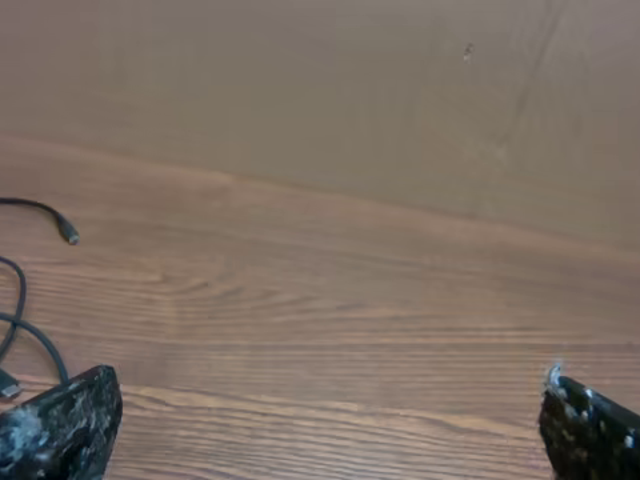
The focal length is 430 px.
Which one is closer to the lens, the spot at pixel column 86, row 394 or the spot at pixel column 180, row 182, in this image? the spot at pixel column 86, row 394
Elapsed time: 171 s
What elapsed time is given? The elapsed time is 171 s.
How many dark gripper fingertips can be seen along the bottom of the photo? There are two dark gripper fingertips.
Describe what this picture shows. A gripper's two dark fingertips reach in at the bottom corners over a brown wood-grain surface, with dark cabling at the left edge and a plain brownish area across the top.
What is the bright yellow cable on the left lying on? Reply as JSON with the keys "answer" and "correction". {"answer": "a brown wood-grain surface", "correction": "the cable is dark, not bright yellow"}
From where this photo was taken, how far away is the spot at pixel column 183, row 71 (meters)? 0.55 m
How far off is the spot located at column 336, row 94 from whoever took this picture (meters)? 0.57 m
